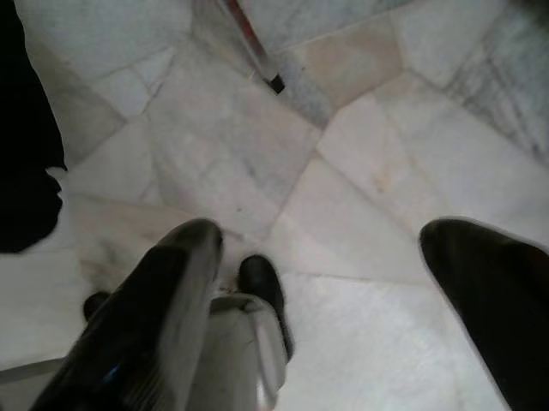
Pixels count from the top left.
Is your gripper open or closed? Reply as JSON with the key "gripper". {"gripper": "open"}
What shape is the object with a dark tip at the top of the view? Long, thin and straight.
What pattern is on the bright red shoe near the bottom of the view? The shoe is black, not red.
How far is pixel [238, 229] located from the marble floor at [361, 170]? 25.0 centimetres
